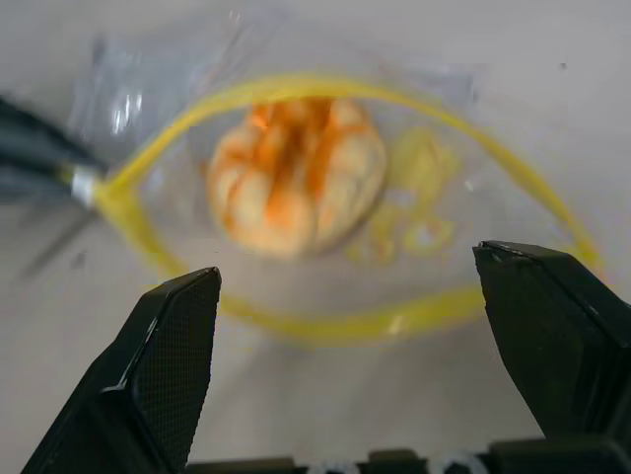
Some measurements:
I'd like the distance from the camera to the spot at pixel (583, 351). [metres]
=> 0.060 metres
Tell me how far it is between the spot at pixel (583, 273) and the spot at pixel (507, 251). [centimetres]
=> 1.6 centimetres
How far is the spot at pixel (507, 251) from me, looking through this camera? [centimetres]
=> 8.3 centimetres
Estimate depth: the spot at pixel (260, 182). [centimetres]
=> 16.4 centimetres
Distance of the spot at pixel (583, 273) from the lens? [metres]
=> 0.069 metres
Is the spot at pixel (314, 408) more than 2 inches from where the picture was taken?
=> yes
